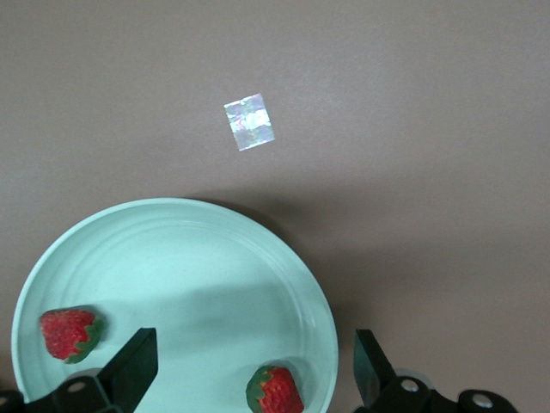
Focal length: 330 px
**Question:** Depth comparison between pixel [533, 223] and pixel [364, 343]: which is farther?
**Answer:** Pixel [533, 223], I'd say.

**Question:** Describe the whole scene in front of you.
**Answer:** A round, pale mint-green plate sits on a plain greyish-brown surface, with one strawberry towards its left side and another near the bottom of the view. Beyond the plate lies a small, shiny, silvery square. The black fingers of your gripper reach in from the bottom of the view, and soft shadows fall to the right of the plate.

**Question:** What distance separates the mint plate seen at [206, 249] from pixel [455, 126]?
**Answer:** Around 17.6 centimetres.

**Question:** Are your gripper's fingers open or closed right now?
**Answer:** They are open.

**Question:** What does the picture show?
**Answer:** It shows two red strawberries with green tops on a mint-green plate, with a small shiny silvery square lying nearby on a plain greyish-brown surface.

